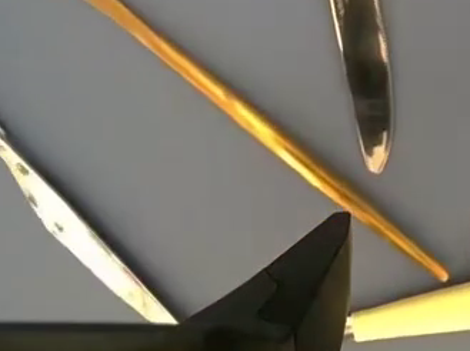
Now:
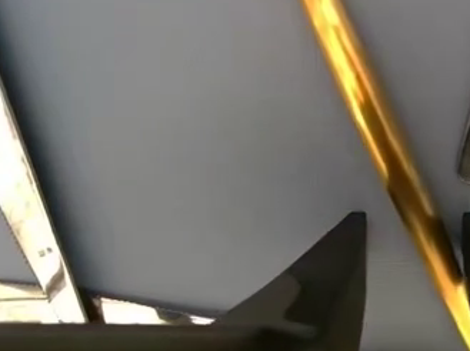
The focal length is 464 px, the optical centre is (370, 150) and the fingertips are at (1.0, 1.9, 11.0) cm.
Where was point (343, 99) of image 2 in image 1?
[281, 158]
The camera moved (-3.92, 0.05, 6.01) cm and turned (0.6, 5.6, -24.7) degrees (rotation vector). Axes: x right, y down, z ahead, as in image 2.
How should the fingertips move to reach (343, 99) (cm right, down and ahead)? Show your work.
Same point in image 1: (281, 158)
Lens distortion: small
With the camera's turn undone = (281, 158) rotated by (-0.6, -5.6, 24.7) degrees = (238, 114)
Disparity in x = 238 - 343 = -105 px
Pixels from centre = 238 - 370 = -132 px
Depth = (focal length · move right - pixels from centre · move ahead) / disparity = (464 · (-3.92) - (-132) · 6.01) / (-105) = (-1818.88 - (-793.32)) / (-105) = -1025.56 / (-105) = 9.8 cm
Right of the camera = (x - centre x) · depth / focal length = (343 - 370) · 9.8 / 464 = -0.6 cm
Down from the camera = (y - centre y) · depth / focal length = (99 - 150) · 9.8 / 464 = -1.1 cm
From the fingertips = (right, down, depth) - fingertips = (-0.6, -1.1, 9.8) - (1.0, 1.9, 11.0) = (-1.6, -3.0, -1.2) cm
Between the fingers? no
